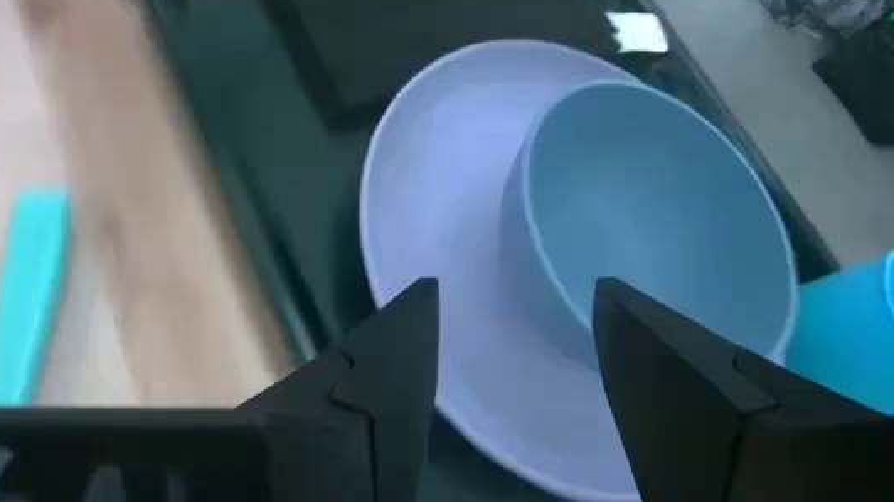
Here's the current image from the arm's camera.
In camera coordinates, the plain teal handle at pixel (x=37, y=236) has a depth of 20.7 centimetres.
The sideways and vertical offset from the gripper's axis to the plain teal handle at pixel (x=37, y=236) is 17.4 centimetres to the left and 2.8 centimetres down.
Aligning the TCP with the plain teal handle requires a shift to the left.
